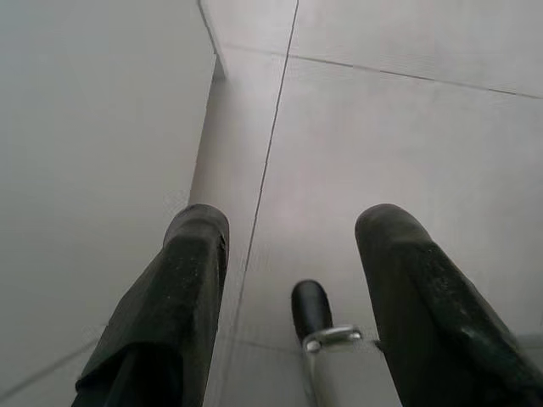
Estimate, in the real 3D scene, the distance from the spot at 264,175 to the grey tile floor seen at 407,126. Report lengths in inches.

Approx. 11.7 in

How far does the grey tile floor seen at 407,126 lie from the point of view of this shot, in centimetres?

Approx. 67.7 cm

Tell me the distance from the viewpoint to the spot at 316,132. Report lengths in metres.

Approx. 0.678 m

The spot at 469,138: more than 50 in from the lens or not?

No

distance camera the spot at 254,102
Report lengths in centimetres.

Approx. 68.5 cm

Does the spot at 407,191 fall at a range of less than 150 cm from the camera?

Yes

